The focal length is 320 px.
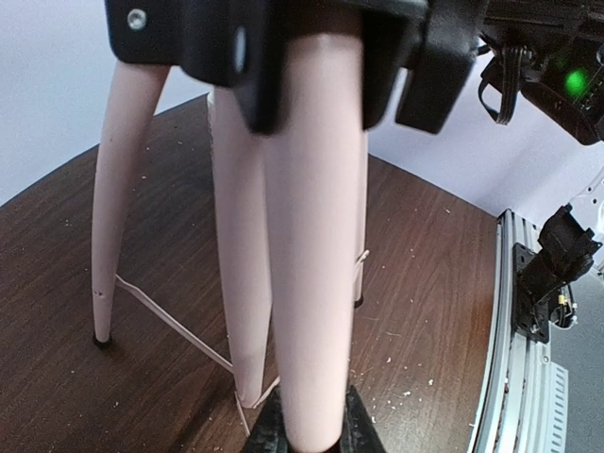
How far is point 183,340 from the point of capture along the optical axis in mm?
282

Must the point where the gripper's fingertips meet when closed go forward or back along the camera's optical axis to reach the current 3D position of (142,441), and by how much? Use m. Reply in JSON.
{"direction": "forward", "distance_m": 0.112}

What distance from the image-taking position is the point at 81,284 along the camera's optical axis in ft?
0.960

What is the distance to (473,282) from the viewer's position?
0.410 m

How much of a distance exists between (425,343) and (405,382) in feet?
0.189

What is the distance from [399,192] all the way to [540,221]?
342 mm

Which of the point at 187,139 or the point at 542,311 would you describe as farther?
the point at 187,139

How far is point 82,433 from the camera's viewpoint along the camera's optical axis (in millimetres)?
192

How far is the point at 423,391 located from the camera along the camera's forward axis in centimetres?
28.7

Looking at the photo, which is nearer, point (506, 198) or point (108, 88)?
point (108, 88)

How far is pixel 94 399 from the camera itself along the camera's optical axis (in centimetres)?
21.6

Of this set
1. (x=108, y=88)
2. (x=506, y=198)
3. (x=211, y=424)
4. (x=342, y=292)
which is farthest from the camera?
(x=506, y=198)

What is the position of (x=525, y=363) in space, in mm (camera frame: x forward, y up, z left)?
(323, -165, -277)

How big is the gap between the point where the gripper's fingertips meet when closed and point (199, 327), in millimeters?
235

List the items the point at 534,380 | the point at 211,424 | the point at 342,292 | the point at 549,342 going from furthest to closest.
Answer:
the point at 549,342
the point at 534,380
the point at 211,424
the point at 342,292

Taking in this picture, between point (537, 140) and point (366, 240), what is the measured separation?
0.391m

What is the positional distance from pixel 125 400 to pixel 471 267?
18.35 inches

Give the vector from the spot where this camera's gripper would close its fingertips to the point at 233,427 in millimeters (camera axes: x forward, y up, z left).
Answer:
(141, -114, 68)

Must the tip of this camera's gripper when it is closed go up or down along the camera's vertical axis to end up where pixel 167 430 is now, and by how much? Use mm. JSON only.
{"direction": "down", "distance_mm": 115}

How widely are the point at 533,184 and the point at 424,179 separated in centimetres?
23.2

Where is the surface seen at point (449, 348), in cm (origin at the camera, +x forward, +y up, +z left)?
(32.8, -13.1, -16.0)

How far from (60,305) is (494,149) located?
711mm

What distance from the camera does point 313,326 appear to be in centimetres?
5.1

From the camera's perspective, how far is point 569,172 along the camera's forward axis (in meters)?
0.468

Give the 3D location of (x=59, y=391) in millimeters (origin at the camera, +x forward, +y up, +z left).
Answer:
(209, -146, 236)

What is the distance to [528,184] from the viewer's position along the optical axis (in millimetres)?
524

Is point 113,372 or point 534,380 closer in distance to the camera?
point 113,372
